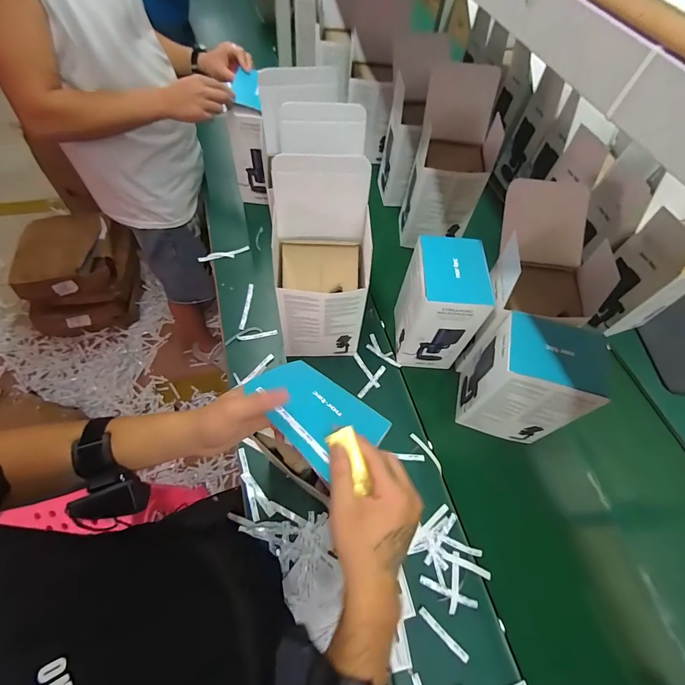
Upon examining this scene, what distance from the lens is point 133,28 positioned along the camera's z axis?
721 mm

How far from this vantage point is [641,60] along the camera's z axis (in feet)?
0.71

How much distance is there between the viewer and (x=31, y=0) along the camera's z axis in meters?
0.53

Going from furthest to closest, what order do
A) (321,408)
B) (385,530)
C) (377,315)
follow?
(377,315)
(321,408)
(385,530)

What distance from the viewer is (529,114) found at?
95.3cm

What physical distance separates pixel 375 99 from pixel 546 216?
0.62 metres

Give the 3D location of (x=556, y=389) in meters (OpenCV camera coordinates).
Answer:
(0.309, 0.068, 0.519)

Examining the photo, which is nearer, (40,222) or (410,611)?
(410,611)

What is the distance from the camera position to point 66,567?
1.514ft

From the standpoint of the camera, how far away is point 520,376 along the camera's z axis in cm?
52.8

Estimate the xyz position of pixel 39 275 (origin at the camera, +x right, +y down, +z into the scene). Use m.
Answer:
(-1.102, -0.245, 1.307)

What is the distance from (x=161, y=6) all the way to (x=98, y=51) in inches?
44.51

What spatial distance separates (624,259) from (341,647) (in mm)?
807

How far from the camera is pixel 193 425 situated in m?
0.35

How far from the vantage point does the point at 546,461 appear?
154.4 cm

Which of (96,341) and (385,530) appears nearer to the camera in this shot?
(385,530)

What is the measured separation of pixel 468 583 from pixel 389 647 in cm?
34.6

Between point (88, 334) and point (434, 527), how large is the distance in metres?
1.63

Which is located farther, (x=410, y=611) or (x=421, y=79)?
(x=421, y=79)

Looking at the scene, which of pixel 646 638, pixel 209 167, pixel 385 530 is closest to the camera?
pixel 385 530

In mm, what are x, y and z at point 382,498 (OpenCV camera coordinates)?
(34, 136, 313)

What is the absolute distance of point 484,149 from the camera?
803mm

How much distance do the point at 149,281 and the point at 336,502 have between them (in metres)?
1.77
